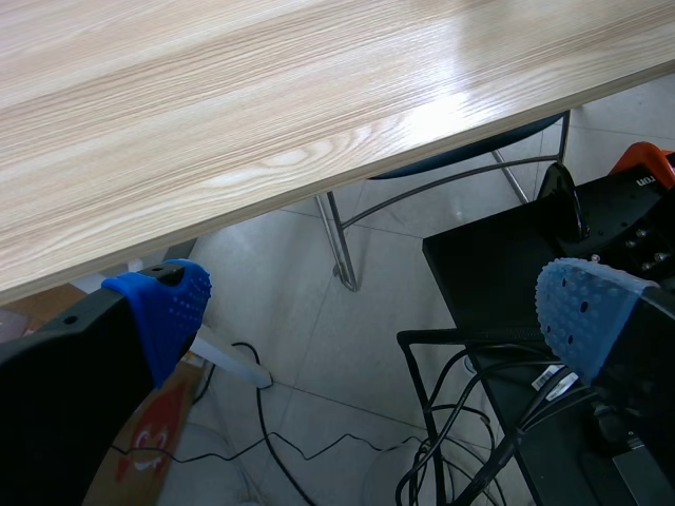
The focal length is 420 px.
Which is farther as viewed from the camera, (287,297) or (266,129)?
(287,297)

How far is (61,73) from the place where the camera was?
40.4 cm

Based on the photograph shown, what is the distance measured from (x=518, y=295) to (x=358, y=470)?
0.588 meters

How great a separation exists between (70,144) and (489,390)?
0.470 meters

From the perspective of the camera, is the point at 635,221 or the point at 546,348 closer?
the point at 546,348

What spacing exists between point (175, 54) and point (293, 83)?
5.21 inches

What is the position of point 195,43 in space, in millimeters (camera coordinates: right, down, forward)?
(-139, -209, 394)

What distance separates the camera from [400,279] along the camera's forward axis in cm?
103.7

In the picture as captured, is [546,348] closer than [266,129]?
No

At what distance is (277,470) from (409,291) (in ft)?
1.658

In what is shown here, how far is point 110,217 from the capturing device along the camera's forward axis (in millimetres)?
316

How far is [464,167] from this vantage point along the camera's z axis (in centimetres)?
115.0

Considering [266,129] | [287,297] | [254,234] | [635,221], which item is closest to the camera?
[266,129]

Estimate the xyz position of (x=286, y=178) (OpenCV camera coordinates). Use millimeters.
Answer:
(-40, -62, 309)

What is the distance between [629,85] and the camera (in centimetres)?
31.6

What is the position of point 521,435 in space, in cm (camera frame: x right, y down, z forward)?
(18.0, 17.4, 40.8)

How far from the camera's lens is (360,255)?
1.083 metres

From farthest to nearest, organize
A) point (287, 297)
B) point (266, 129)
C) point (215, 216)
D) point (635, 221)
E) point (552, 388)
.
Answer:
1. point (287, 297)
2. point (635, 221)
3. point (552, 388)
4. point (266, 129)
5. point (215, 216)

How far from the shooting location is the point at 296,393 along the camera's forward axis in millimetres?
959

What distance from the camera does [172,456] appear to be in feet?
3.059

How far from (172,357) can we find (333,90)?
0.295 metres

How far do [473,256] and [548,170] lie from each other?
15.3cm

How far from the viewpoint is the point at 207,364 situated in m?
1.008
